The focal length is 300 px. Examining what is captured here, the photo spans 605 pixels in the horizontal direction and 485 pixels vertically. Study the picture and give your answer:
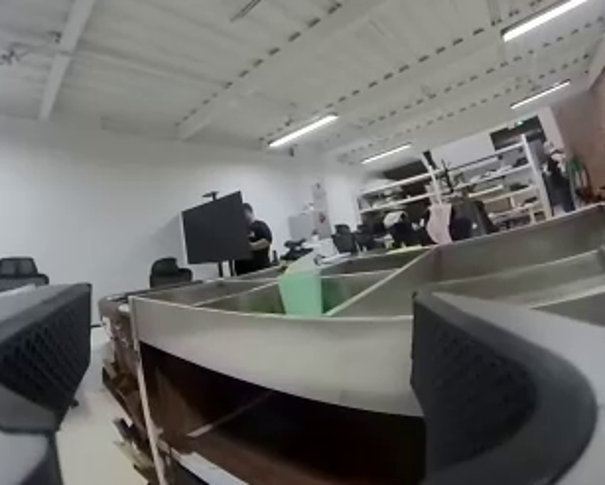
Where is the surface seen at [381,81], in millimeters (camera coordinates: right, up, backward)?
(1165, 2107, -3670)

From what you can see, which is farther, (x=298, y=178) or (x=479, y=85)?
(x=298, y=178)

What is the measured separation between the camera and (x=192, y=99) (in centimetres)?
310.7

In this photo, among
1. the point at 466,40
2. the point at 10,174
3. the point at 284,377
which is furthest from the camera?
the point at 466,40

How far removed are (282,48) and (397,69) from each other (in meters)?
1.803

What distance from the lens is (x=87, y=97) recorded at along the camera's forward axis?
2.450 meters

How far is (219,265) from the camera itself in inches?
145.44

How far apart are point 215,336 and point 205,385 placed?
1.156ft

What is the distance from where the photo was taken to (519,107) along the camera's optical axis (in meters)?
4.037

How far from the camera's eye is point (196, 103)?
322.6 cm

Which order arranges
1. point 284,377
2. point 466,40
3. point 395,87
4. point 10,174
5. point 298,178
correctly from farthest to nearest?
point 298,178 → point 395,87 → point 466,40 → point 10,174 → point 284,377

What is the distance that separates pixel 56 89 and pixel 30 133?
86.0 cm

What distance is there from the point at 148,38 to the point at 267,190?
3421 mm

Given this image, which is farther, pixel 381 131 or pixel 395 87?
pixel 381 131

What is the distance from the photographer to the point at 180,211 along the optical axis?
3.838 metres

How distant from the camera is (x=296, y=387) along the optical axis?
297 millimetres

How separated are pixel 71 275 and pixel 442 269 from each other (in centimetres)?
348.7

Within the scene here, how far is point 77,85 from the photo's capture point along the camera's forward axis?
218.0 centimetres

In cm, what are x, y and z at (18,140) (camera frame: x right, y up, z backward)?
(-306.1, 87.4, -220.5)

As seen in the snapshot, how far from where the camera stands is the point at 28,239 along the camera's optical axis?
238.1 cm

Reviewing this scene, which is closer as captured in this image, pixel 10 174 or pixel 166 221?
pixel 10 174

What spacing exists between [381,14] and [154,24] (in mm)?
2088

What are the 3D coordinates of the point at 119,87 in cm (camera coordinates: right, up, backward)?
(-193.8, 154.8, -244.8)
